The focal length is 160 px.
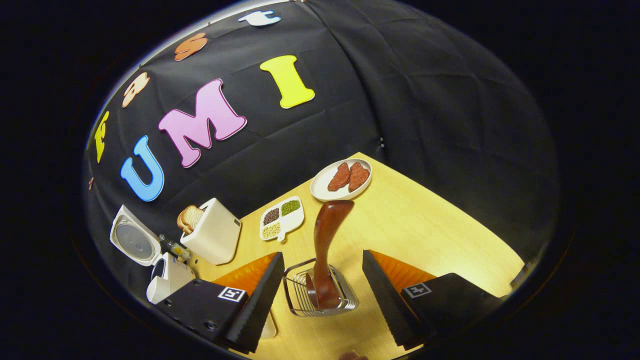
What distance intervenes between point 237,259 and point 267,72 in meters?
0.793

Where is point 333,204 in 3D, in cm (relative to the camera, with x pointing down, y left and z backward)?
(2.1, -1.1, -14.6)

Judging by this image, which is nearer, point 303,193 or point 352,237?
point 352,237

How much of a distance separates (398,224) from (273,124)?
0.585 metres

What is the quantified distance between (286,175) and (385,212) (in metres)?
0.477

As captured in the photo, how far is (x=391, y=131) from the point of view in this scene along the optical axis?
0.722 metres

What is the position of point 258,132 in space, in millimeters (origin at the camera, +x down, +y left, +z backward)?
(-235, 248, -579)

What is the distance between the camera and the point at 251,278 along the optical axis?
0.087m

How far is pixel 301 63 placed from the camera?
0.508 meters

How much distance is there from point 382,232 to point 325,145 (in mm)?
523

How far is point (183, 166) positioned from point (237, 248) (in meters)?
0.455

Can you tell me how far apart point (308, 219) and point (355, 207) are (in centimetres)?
13.2

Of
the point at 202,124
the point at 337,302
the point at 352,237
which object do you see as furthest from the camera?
the point at 202,124

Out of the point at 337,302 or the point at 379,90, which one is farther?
the point at 379,90

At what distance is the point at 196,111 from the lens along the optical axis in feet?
1.425

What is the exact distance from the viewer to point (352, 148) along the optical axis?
2.482 ft

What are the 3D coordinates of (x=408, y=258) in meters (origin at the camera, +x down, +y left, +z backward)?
(0.145, -0.151, -0.221)

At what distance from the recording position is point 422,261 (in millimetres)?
200

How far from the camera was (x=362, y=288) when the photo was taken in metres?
0.210

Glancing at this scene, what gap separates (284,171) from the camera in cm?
67.9

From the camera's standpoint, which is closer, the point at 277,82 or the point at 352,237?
the point at 352,237

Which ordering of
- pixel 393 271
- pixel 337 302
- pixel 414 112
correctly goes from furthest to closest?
pixel 414 112 → pixel 337 302 → pixel 393 271

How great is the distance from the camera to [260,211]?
0.564 m
